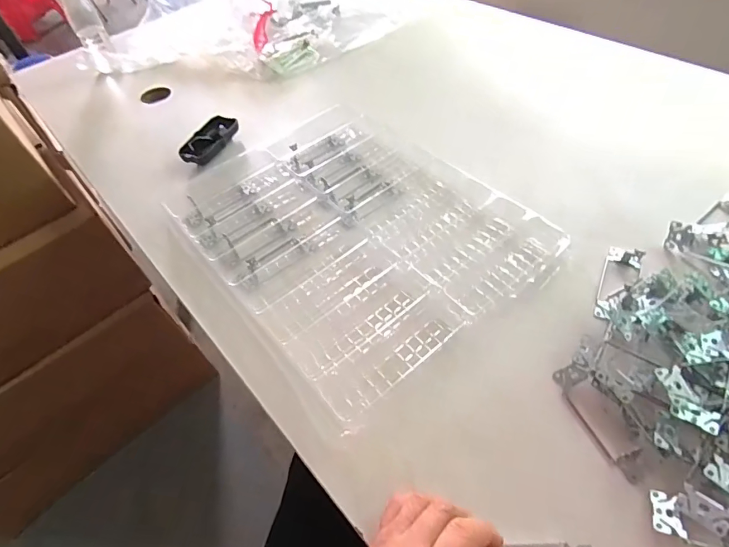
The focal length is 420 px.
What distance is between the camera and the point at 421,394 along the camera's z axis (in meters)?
0.407

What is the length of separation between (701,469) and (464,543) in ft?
0.664

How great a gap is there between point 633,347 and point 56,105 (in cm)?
115.3

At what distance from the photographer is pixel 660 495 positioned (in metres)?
0.333

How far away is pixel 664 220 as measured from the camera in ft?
1.700

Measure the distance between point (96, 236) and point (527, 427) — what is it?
776 mm

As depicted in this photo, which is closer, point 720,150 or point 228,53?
point 720,150

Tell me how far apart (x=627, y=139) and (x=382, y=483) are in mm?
601

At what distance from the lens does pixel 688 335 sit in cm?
37.9

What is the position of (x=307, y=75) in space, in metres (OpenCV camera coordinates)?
(-0.111, -0.384, 0.807)

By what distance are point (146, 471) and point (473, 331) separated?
43.99 inches

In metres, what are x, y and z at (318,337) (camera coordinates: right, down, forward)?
(-0.050, 0.070, 0.454)

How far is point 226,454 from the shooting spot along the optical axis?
119.7cm

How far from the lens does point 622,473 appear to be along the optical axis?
0.349 meters

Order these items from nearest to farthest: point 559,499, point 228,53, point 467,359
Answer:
point 559,499
point 467,359
point 228,53

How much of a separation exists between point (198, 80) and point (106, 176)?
0.281 metres

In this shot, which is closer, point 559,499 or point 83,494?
point 559,499

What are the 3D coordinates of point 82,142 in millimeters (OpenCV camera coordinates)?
(-496, -230, 730)

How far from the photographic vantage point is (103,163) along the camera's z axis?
0.674 metres

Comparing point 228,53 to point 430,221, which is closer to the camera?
point 430,221

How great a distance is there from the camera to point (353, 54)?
845 millimetres

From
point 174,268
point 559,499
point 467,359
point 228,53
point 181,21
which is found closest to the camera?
point 559,499

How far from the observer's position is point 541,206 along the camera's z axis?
55.3 centimetres
